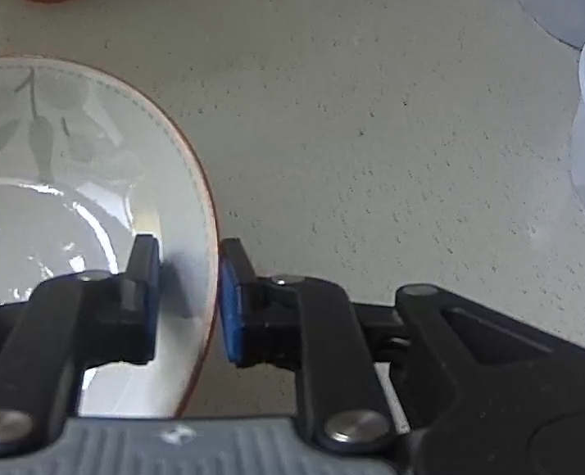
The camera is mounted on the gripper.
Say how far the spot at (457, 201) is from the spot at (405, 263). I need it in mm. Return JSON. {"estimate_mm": 39}
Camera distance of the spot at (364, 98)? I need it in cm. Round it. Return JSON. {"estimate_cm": 27}
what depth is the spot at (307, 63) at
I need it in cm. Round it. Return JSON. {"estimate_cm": 28}
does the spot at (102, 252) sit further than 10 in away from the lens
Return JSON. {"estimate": false}
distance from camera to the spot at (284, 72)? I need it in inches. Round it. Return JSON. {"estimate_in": 11}
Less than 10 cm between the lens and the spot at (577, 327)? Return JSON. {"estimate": false}
